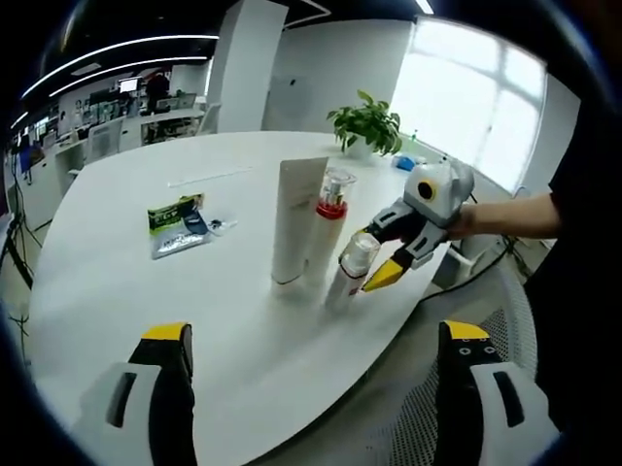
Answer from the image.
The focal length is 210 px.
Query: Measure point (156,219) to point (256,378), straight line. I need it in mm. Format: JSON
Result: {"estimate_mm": 352}
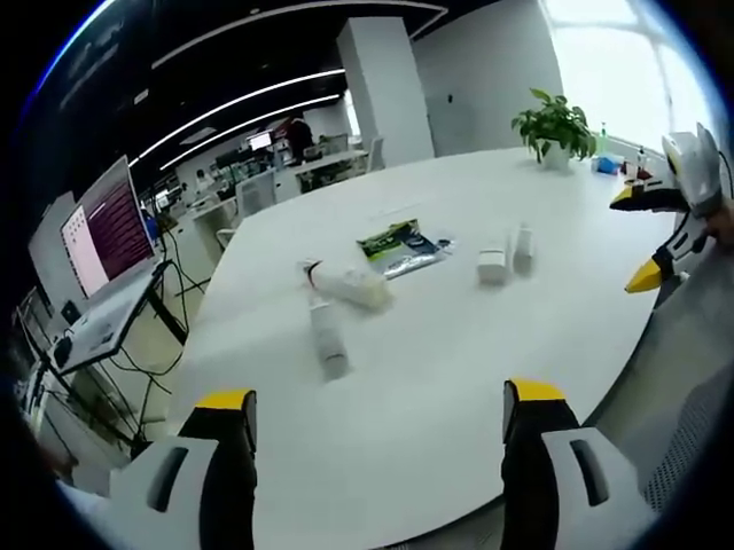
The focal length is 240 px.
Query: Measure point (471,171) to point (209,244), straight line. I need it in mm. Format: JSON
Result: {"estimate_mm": 2419}
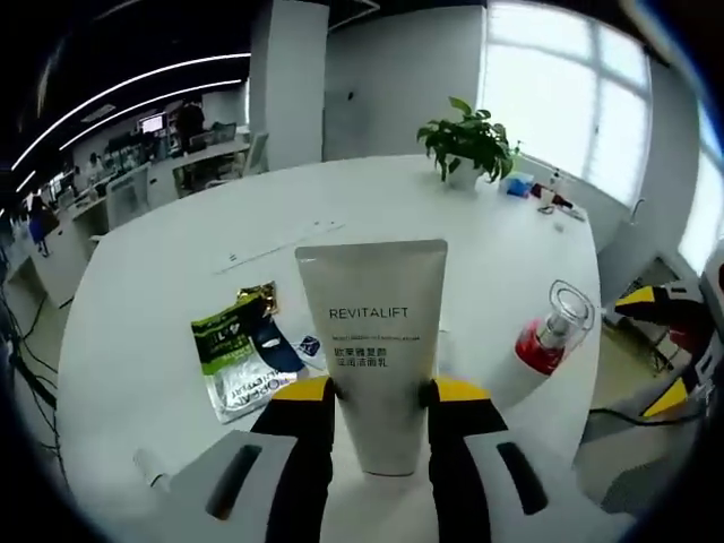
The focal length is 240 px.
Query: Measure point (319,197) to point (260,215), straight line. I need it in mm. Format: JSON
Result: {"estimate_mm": 181}
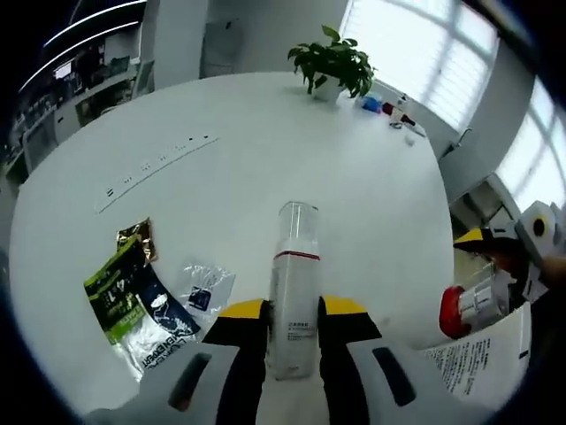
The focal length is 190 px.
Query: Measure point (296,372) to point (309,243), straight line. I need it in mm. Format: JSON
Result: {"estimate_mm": 80}
